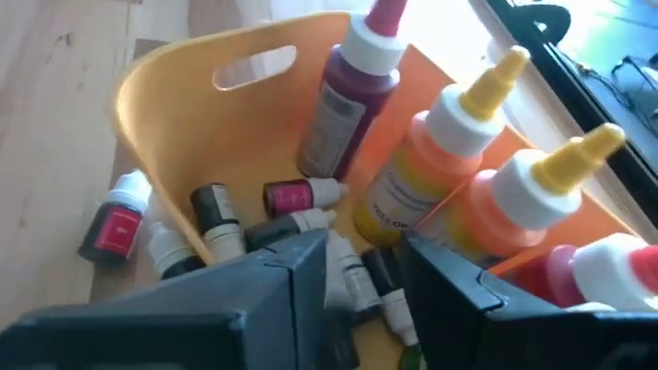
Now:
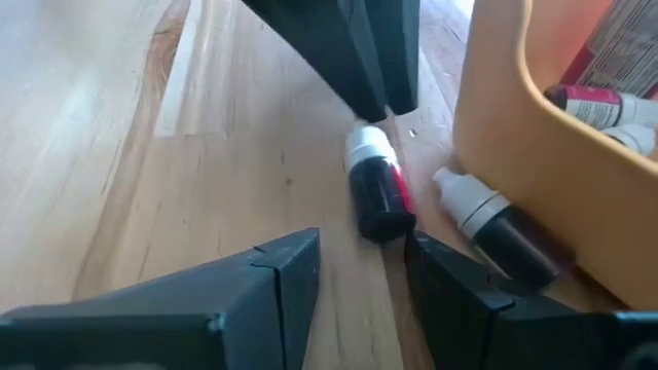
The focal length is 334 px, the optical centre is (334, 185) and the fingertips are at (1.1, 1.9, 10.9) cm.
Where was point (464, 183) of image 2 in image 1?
[167, 236]
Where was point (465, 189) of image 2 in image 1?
[165, 241]
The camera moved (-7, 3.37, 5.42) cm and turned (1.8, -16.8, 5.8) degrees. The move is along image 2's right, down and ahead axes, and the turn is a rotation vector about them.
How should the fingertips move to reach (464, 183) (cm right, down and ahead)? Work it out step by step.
Same point in image 1: (167, 236)
Lens distortion: small
Corrected for the turn = (167, 236) rotated by (-1.8, 16.8, -5.8) degrees = (282, 252)
Parallax in x = 282 - 464 = -182 px
Pixels from centre = 282 - 334 = -52 px
Depth = (focal length * move right - pixels from centre * move ahead) / parallax = (334 * (-7) - (-52) * 5.42) / (-182) = (-2338 - (-281.84)) / (-182) = -2056.16 / (-182) = 11.3 cm
Right of the camera = (x - centre x) * depth / focal length = (464 - 334) * 11.3 / 334 = 4.4 cm
Down from the camera = (y - centre y) * depth / focal length = (183 - 185) * 11.3 / 334 = -0.1 cm
From the fingertips = (right, down, depth) - fingertips = (4.4, -0.1, 11.3) - (1.1, 1.9, 10.9) = (3.3, -2.0, 0.4) cm
If I closed now, would that point be between the fingertips? maybe
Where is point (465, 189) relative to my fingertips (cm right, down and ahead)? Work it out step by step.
Same point in image 1: (165, 241)
Lens distortion: small
Corrected for the turn = (165, 241) rotated by (-1.8, 16.8, -5.8) degrees = (280, 257)
Parallax in x = 280 - 465 = -185 px
Pixels from centre = 280 - 334 = -54 px
Depth = (focal length * move right - pixels from centre * move ahead) / parallax = (334 * (-7) - (-54) * 5.42) / (-185) = (-2338 - (-292.68)) / (-185) = -2045.32 / (-185) = 11.1 cm
Right of the camera = (x - centre x) * depth / focal length = (465 - 334) * 11.1 / 334 = 4.4 cm
Down from the camera = (y - centre y) * depth / focal length = (189 - 185) * 11.1 / 334 = 0.1 cm
From the fingertips = (right, down, depth) - fingertips = (4.4, 0.1, 11.1) - (1.1, 1.9, 10.9) = (3.3, -1.8, 0.2) cm
If I closed now, would that point be between the fingertips? maybe
